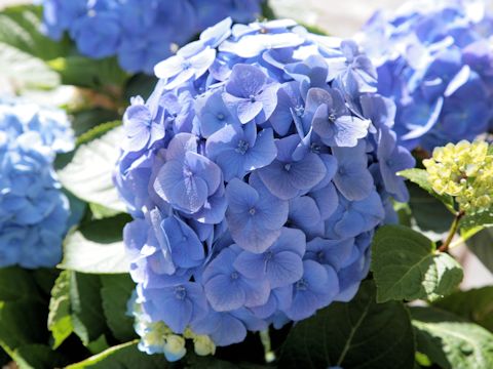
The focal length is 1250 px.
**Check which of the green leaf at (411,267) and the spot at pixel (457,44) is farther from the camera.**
Probably the spot at pixel (457,44).

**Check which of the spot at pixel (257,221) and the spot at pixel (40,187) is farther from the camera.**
Probably the spot at pixel (40,187).

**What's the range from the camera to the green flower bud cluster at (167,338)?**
Close to 68 centimetres.

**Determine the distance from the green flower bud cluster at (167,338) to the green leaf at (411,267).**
It's about 14 centimetres.

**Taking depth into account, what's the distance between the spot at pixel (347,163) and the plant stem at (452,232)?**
It comes to 7 centimetres.

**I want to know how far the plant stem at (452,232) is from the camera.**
66 centimetres from the camera.

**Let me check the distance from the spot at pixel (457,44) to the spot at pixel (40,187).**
Around 27 centimetres, point to point.

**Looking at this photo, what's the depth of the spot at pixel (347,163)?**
The spot at pixel (347,163) sits about 64 centimetres away.

